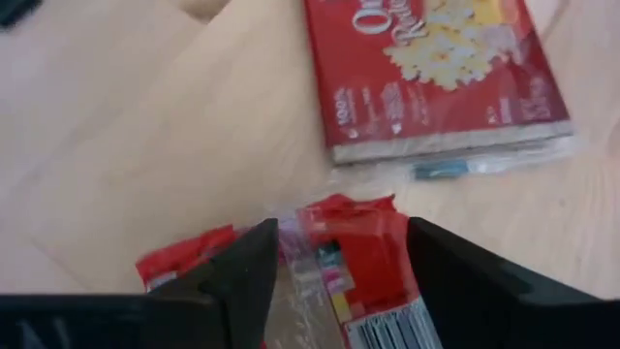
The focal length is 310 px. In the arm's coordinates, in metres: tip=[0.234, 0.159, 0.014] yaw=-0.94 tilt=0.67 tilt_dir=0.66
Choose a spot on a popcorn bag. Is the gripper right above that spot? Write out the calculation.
Popcorn bag: pixel (440, 92)
Spot straight below the gripper: (339, 232)
Error right in the picture ≈ 0.046 m
Error up in the picture ≈ 0.061 m
Picture right, in the arm's axes = (cos(yaw), sin(yaw)) = (cos(-0.94), sin(-0.94)) = (0.590, -0.808)
Picture up, in the arm's axes = (-sin(yaw), cos(yaw)) = (0.808, 0.590)
Move = error right * picture right + error up * picture up = 0.046 * (0.590, -0.808) + 0.061 * (0.808, 0.590) = (0.076, -0.001) m
Goal = tip + move = (0.234, 0.159) + (0.076, -0.001) = (0.310, 0.158) m
Length of the move = sqrt(0.076^2 + (-0.001)^2) = 0.076 m
Lined up (within 0.02 m)? 0.076 >= 0.02, so no
